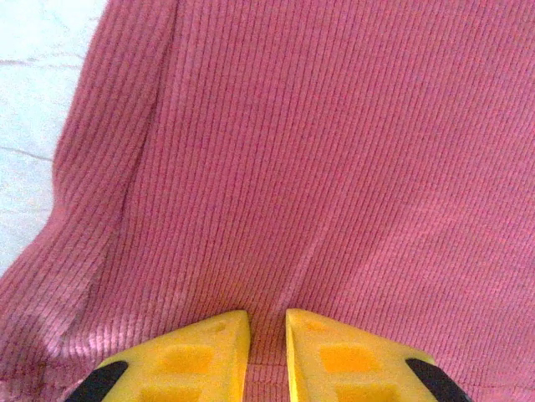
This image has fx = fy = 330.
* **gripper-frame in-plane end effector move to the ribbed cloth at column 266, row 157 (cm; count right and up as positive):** (+0.0, +4.7)
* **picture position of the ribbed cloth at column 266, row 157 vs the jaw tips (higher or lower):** higher
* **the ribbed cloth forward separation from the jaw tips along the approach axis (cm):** 0.8
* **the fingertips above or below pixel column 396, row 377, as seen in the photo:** above
